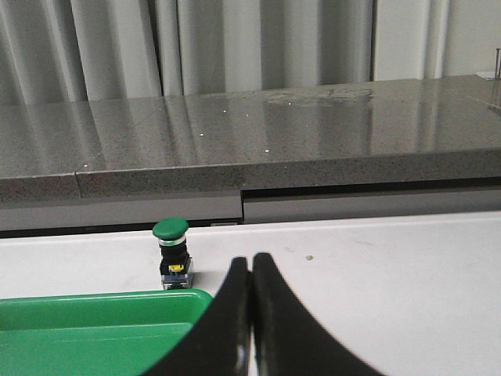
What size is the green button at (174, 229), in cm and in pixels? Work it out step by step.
True size ≈ 3.7 cm
Endpoints: (153, 229), (187, 229)
Size in the image = 187 − 153 = 34 px
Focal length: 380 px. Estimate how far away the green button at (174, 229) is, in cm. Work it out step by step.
Depth = focal length × true size ÷ size in the image = 380 × 3.7 ÷ 34 = 41.4 cm
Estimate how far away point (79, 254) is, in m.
0.523
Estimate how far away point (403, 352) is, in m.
0.336
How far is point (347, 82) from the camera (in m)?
1.102
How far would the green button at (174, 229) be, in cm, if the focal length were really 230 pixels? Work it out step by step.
Depth = focal length × true size ÷ size in the image = 230 × 3.7 ÷ 34 = 25.0 cm
